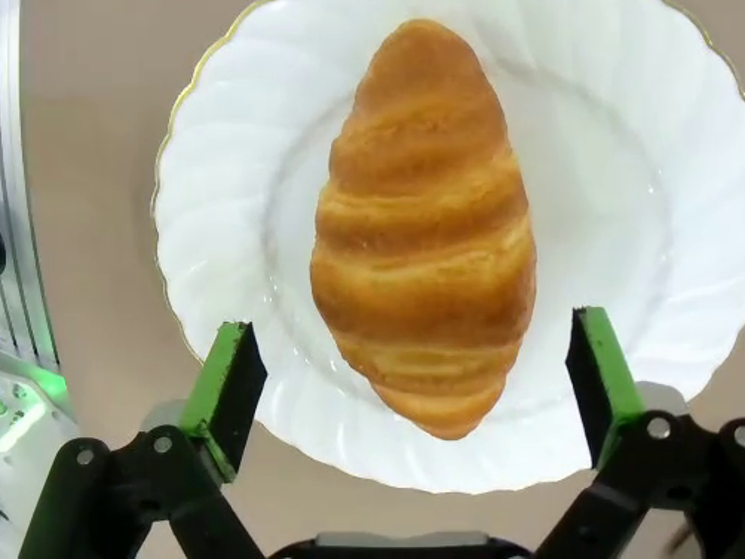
Set the gripper width for the bread: how wide is it? Answer: approximately 0.063 m
Estimate the distance between the camera and the bread. Answer: approximately 0.136 m
How far away does the plate sit from the point where this was shot? Answer: approximately 0.157 m
